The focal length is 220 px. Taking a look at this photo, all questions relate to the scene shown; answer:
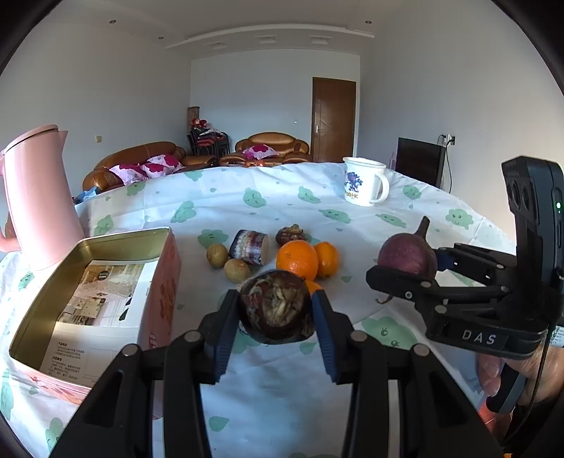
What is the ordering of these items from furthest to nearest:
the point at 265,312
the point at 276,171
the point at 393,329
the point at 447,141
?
the point at 447,141, the point at 276,171, the point at 393,329, the point at 265,312

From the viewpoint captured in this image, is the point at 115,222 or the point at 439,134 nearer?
the point at 115,222

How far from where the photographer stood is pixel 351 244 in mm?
293

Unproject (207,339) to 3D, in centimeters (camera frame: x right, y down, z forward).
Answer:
(-2.7, 3.8, 7.5)

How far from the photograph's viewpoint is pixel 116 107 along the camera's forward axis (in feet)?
6.33

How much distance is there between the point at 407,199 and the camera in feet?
1.44

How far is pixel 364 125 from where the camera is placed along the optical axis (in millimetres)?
3401

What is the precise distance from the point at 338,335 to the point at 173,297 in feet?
0.56

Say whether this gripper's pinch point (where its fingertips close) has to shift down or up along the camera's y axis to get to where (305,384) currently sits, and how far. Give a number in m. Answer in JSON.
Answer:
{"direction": "down", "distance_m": 0.065}

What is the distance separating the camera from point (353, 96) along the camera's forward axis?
11.209ft

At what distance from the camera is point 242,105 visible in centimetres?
370.5

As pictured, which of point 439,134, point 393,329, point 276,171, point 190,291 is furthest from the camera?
point 439,134

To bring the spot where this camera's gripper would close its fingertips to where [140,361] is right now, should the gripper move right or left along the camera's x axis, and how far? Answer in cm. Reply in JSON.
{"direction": "left", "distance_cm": 4.9}

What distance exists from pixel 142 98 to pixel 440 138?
3.89 metres

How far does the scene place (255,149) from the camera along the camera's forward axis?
11.087ft

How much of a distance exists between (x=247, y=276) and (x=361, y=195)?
332 mm

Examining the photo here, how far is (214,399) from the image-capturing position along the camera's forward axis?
112mm

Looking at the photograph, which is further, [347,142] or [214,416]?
[347,142]

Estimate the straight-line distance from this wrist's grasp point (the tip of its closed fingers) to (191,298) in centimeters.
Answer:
11.1

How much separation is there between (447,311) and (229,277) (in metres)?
0.19

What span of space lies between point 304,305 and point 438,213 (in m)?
0.44

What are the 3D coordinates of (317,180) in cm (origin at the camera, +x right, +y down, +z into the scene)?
(9.9, -14.7, 50.0)

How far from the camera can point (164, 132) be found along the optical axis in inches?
123.39

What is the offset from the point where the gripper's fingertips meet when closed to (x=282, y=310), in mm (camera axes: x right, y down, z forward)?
(3, -1, -29)

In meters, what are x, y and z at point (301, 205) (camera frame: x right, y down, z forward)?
(0.052, -0.072, 0.432)

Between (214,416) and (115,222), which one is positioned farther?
(115,222)

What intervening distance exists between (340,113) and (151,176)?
3.60m
